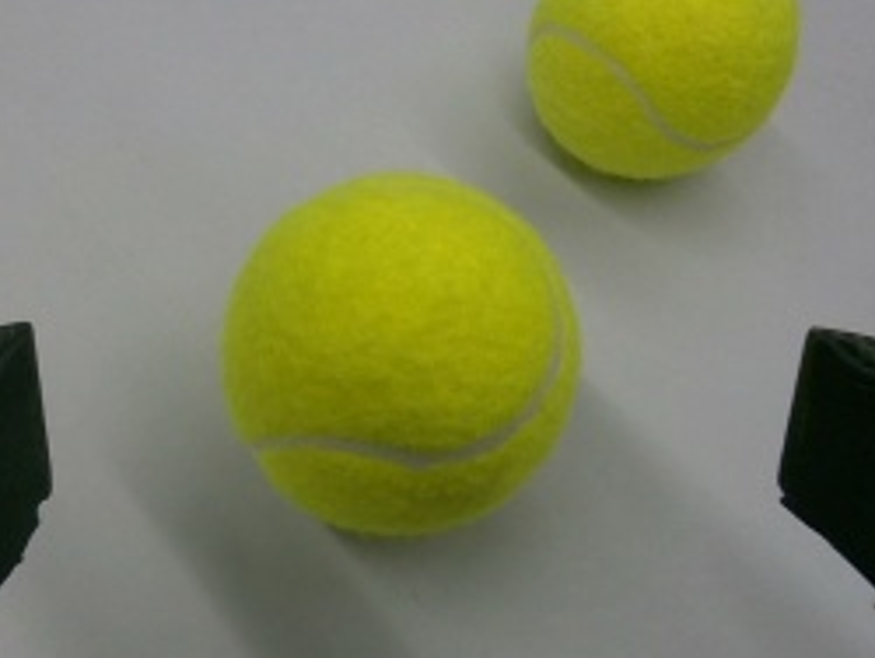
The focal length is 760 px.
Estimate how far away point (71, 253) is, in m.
0.187
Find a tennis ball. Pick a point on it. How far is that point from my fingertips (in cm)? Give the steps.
Where the fingertips would meet: at (408, 348), depth ≈ 11.2 cm
Tennis ball: at (404, 358), depth ≈ 11.4 cm
Ahead = object depth − fingertip depth = 11.4 − 11.2 = 0.2 cm
Right of the fingertips ≈ -0.1 cm
Down from the fingertips ≈ 0.2 cm
Straight-line distance = √(ahead² + right² + down²) = √(0.2² + (-0.1)² + 0.2²) = 0.3 cm
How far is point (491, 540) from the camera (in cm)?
16.2
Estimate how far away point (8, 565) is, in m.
0.080
